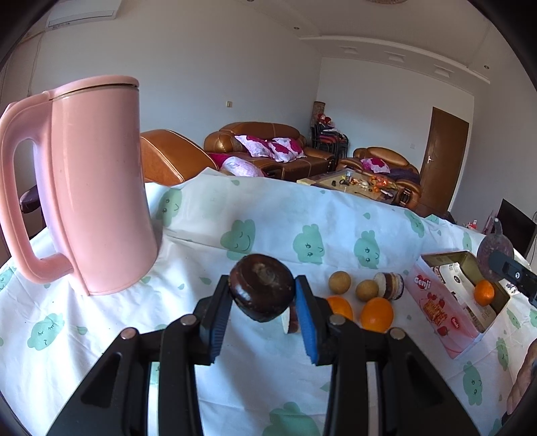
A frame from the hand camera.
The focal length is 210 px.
(1) Is the pixel column number of the pink kettle at (91, 187) lower than that of the image's centre column?
A: no B: yes
Solution: B
(2) Reading the picture like a line of English text, which of the pink kettle at (91, 187) or the dark brown mangosteen at (261, 286) would you reach first?
A: the pink kettle B: the dark brown mangosteen
Solution: A
